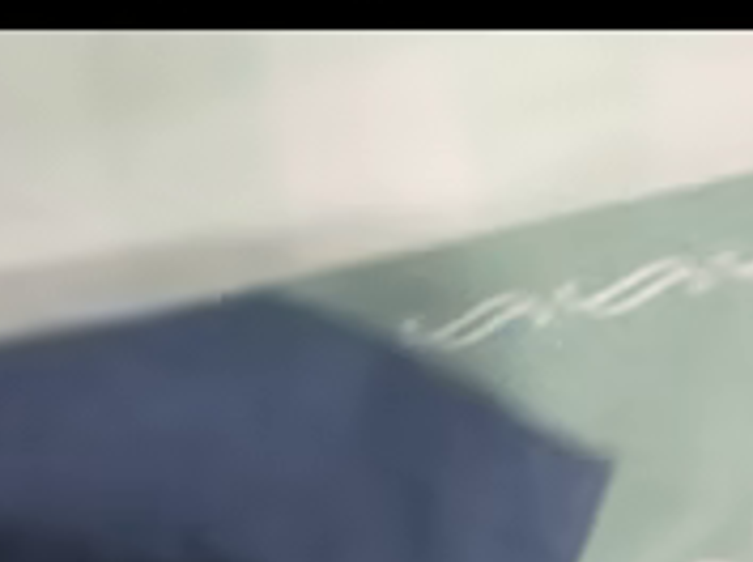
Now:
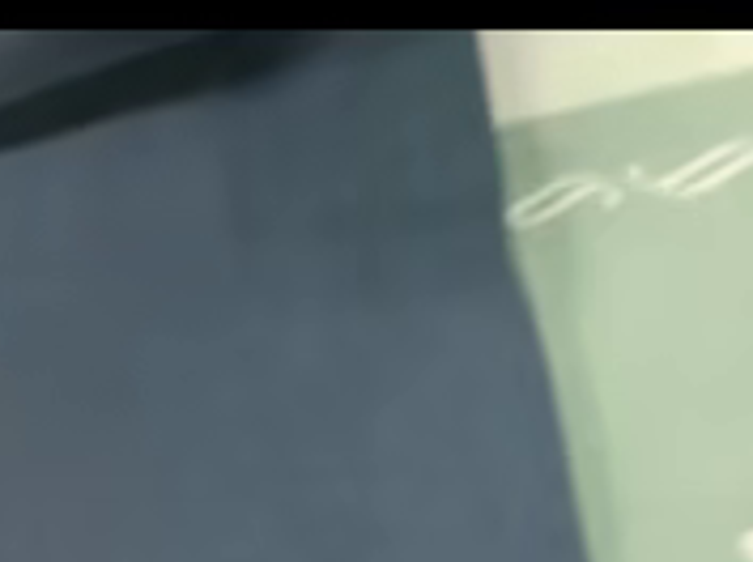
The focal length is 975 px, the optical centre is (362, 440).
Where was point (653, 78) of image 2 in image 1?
[577, 204]
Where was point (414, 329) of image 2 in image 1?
[339, 458]
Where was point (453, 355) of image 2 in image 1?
[382, 480]
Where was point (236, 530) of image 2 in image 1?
out of view
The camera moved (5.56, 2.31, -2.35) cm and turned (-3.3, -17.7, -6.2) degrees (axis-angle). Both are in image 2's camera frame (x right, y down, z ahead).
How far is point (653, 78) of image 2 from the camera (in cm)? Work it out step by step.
In image 1: (577, 204)
Lens distortion: small
With the camera's turn undone = (577, 204) rotated by (3.3, 17.7, 6.2) degrees = (968, 153)
Shift in x = 968 − 653 = 315 px
Pixels from centre = 968 − 362 = 606 px
Depth = (focal length × move right − pixels from centre × move ahead) / shift = (975 × 5.56 − 606 × (-2.35)) / 315 = (5421 − (-1424.1)) / 315 = 6845.1 / 315 = 21.7 cm
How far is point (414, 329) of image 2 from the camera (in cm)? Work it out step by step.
In image 1: (339, 458)
Lens distortion: small
With the camera's turn undone = (339, 458) rotated by (3.3, 17.7, 6.2) degrees = (649, 415)
Shift in x = 649 − 414 = 235 px
Pixels from centre = 649 − 362 = 287 px
Depth = (focal length × move right − pixels from centre × move ahead) / shift = (975 × 5.56 − 287 × (-2.35)) / 235 = (5421 − (-674.45)) / 235 = 6095.45 / 235 = 25.9 cm
